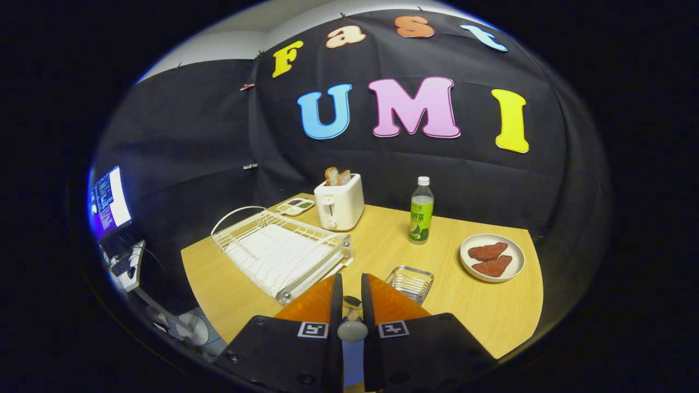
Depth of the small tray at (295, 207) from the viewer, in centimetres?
Approximately 74.8 cm.
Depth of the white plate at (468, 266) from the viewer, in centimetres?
Approximately 32.7 cm.
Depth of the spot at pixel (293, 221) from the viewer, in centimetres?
Approximately 52.2 cm.
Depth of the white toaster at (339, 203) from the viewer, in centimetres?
Approximately 52.5 cm.
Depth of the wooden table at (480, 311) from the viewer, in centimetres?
Approximately 22.0 cm.
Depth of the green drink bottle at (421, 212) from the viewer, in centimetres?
Approximately 43.1 cm.
